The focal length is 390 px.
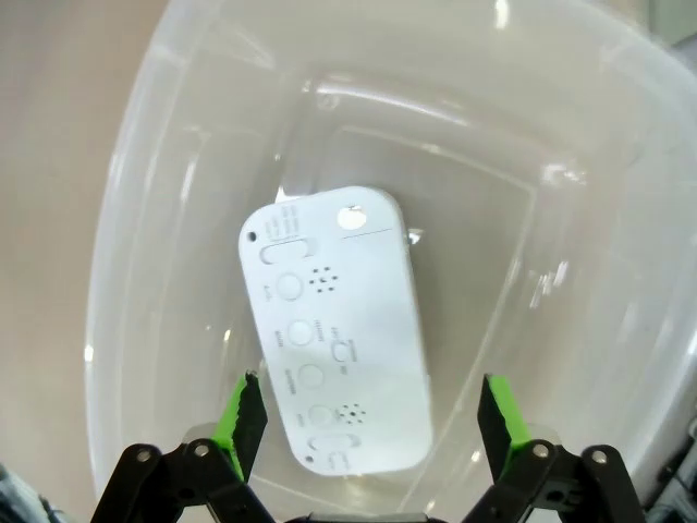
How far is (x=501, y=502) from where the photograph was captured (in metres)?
0.071

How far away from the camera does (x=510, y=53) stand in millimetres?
176

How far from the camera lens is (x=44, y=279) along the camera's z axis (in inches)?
9.58

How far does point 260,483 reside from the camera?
247mm

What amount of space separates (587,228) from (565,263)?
0.023 m

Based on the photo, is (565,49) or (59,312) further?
(59,312)

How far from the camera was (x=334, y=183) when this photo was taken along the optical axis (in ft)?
0.672

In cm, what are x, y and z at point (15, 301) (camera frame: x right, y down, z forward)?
(-28.9, 2.7, 25.3)

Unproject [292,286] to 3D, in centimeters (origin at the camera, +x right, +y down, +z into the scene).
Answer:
(-2.4, 0.7, 16.5)

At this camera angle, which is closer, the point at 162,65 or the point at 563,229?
the point at 162,65

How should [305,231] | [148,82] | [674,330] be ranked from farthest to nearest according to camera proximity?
[674,330] → [305,231] → [148,82]

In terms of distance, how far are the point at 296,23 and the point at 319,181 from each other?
92mm

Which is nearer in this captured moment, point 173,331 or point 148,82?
point 148,82

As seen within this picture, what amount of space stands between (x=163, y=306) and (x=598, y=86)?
289 mm

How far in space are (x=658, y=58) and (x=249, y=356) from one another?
249 millimetres

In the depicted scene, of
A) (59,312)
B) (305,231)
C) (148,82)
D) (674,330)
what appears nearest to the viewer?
(148,82)

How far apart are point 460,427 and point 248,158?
0.655 feet

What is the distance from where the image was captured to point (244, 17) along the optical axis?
0.191m

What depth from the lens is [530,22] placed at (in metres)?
0.171

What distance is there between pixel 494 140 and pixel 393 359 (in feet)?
0.399

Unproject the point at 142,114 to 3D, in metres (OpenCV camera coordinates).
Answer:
(-0.071, -0.053, 0.115)

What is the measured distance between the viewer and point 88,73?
20.9 cm

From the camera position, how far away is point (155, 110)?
0.397 ft
